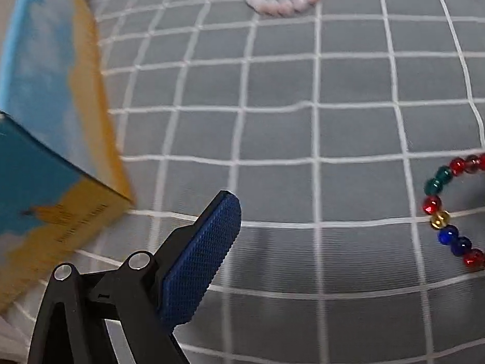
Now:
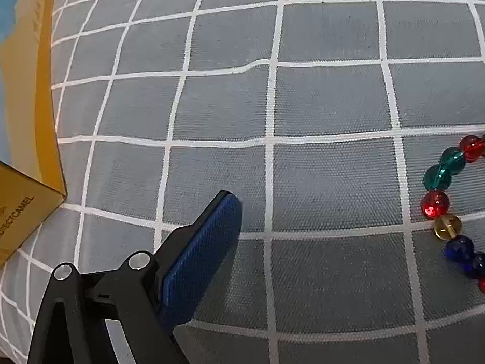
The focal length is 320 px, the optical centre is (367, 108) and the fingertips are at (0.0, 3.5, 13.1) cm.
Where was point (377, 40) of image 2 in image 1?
[391, 87]
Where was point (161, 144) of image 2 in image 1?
[227, 163]
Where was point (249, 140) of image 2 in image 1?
[300, 160]
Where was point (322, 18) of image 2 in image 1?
[349, 69]
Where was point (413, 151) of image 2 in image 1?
[417, 169]
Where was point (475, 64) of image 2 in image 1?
[463, 105]
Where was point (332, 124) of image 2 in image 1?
[360, 149]
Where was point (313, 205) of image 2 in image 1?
[348, 205]
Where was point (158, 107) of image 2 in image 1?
[222, 134]
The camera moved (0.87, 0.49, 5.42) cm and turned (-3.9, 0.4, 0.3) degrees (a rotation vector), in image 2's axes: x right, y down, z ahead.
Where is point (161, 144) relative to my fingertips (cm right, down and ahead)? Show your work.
In image 1: (227, 163)
Lens distortion: too large to triangulate
Estimated depth ≈ 11.8 cm
Right of the camera ≈ -9.0 cm
Down from the camera ≈ 1.6 cm
From the fingertips = (right, down, depth) - fingertips = (-9.0, 1.6, 11.8) - (0.0, 3.5, 13.1) = (-9.0, -1.9, -1.3) cm
Between the fingers? no
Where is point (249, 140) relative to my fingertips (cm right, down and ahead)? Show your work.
In image 1: (300, 160)
Lens distortion: too large to triangulate
Estimated depth ≈ 12.0 cm
Right of the camera ≈ -4.7 cm
Down from the camera ≈ 1.3 cm
From the fingertips = (right, down, depth) - fingertips = (-4.7, 1.3, 12.0) - (0.0, 3.5, 13.1) = (-4.7, -2.2, -1.1) cm
Between the fingers? no
